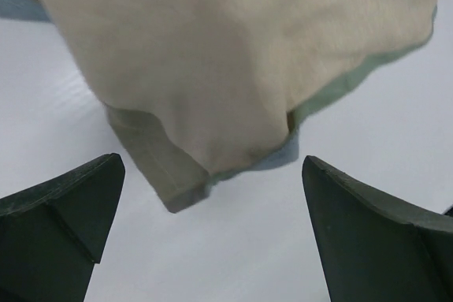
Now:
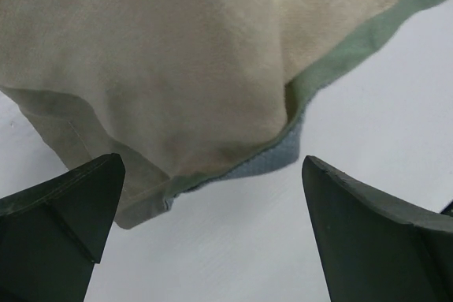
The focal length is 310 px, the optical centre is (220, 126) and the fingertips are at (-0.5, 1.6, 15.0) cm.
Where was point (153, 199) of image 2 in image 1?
[195, 189]
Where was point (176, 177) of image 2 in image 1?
[214, 173]
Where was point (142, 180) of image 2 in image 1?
[188, 175]
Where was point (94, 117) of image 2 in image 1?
[162, 130]
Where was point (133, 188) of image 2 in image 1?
[181, 181]
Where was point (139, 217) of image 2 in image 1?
[184, 203]
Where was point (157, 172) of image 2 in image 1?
[200, 169]
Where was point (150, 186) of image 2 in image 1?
[194, 179]
